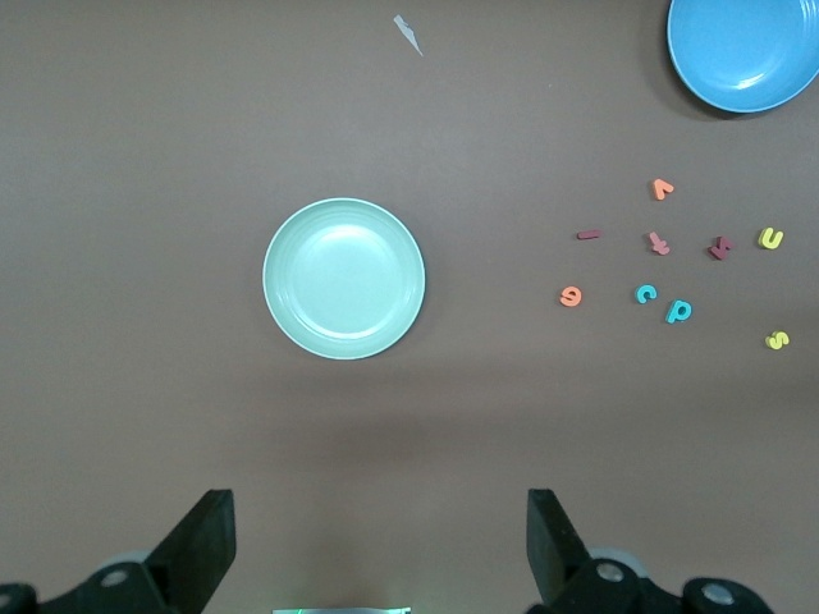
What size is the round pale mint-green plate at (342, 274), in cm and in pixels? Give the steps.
Physical span ≈ 19.6 cm
Opposite edges: (262, 278), (424, 278)
Span in the image = 424 - 262 = 162 px
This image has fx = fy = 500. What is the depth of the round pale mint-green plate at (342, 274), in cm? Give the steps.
Distance from the camera = focal length · physical span / span in the image = 500 · 19.6 / 162 = 60.5 cm
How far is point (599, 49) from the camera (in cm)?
59.4
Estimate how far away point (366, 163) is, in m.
0.61
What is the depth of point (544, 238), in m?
0.63
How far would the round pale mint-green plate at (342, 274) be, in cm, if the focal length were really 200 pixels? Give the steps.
Distance from the camera = focal length · physical span / span in the image = 200 · 19.6 / 162 = 24.2 cm
